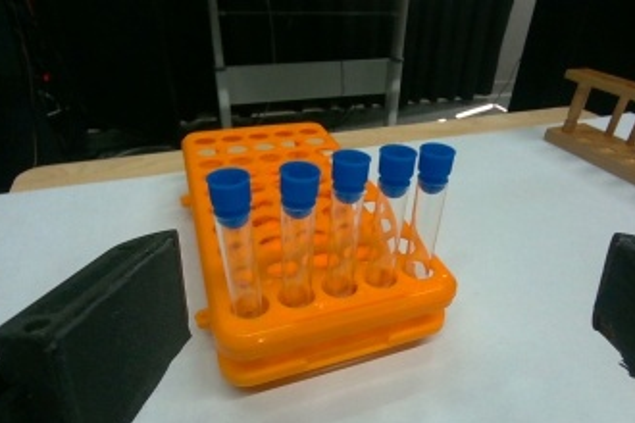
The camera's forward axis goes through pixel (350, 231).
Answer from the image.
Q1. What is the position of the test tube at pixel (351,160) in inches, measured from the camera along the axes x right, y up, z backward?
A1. 0.0, 1.2, -6.8

